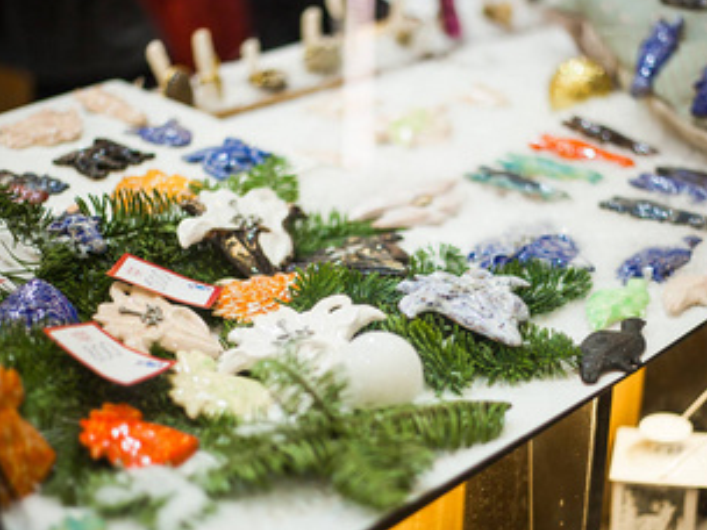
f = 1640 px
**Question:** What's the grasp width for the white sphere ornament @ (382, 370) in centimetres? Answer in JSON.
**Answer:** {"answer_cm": 4.2}

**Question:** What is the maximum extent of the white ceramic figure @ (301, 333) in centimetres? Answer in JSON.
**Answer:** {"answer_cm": 8.5}

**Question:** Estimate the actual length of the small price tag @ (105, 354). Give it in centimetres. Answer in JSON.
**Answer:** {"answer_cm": 5.9}

